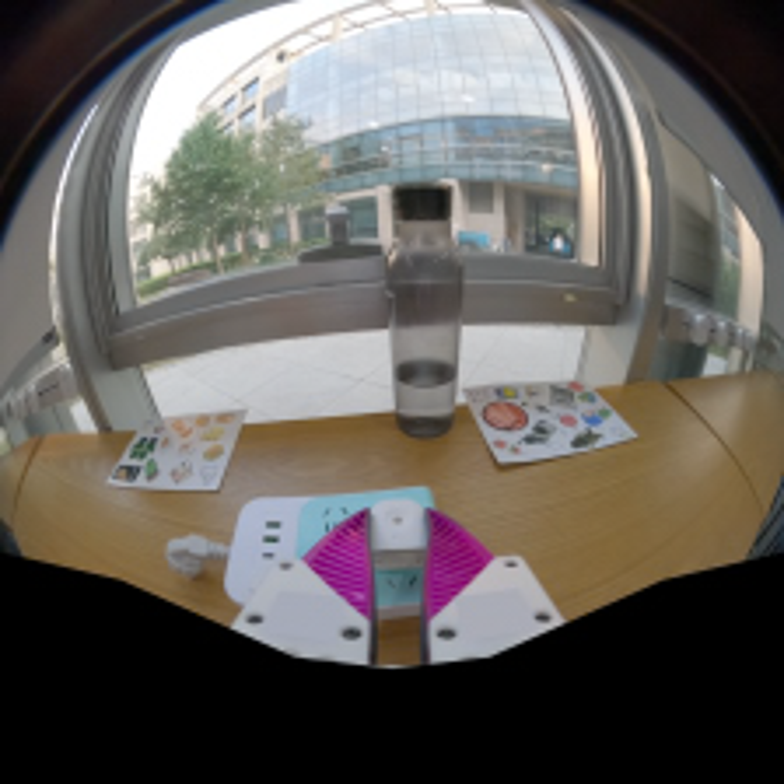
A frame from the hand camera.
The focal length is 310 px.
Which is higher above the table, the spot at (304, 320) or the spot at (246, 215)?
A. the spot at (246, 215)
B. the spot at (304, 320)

A

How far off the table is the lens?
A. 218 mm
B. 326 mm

A

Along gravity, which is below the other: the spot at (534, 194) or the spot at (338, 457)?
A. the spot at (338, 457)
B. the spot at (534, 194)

A

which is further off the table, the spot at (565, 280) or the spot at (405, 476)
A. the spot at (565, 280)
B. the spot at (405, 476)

A

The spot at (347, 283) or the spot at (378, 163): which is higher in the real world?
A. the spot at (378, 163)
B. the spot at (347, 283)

A

